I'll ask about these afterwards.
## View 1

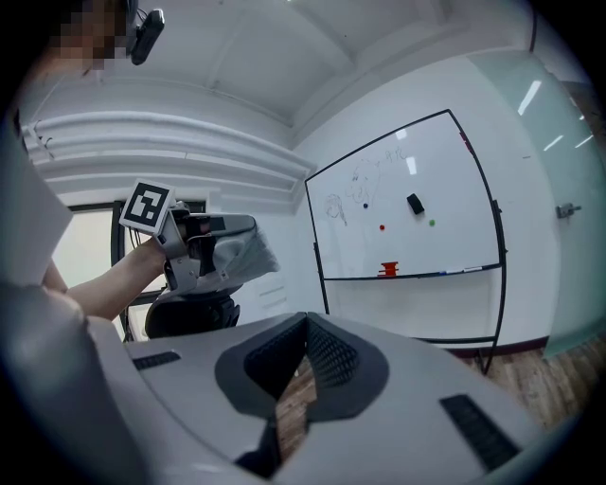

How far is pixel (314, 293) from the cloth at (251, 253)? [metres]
Around 1.52 m
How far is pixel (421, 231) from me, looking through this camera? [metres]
Around 0.65 m
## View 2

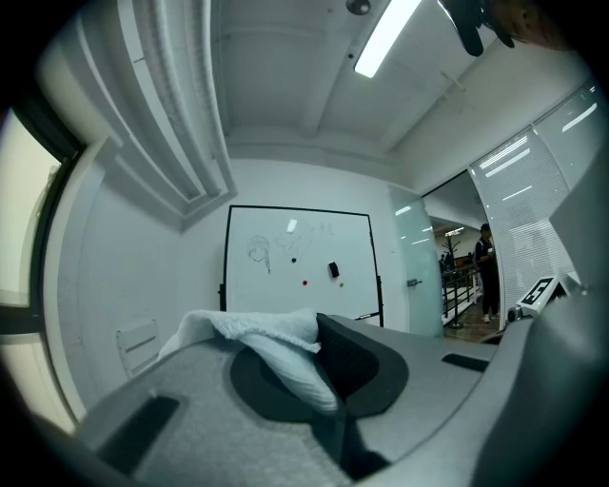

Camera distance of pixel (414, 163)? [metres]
Around 2.00 m
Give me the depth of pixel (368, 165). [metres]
Around 1.99 m
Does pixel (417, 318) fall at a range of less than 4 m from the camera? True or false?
True
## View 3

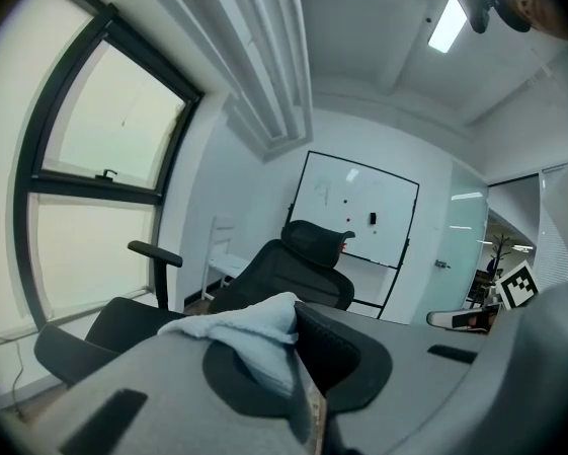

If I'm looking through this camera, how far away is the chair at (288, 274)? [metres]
Around 0.53 m
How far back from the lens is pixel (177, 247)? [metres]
Around 0.94 m
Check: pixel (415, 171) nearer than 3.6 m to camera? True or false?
True
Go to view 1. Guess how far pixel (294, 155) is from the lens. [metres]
Around 1.27 m
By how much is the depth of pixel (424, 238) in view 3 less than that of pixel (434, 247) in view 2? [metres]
0.37 m
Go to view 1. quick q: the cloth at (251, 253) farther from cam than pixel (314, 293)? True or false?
False
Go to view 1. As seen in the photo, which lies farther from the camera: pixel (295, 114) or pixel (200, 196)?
Pixel (295, 114)
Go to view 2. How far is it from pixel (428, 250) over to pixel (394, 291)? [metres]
Around 0.93 m
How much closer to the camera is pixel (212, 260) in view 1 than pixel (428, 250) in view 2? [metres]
1.56 m
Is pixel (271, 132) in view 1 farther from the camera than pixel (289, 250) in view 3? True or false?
True
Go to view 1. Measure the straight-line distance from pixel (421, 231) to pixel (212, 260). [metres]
Around 0.90 m
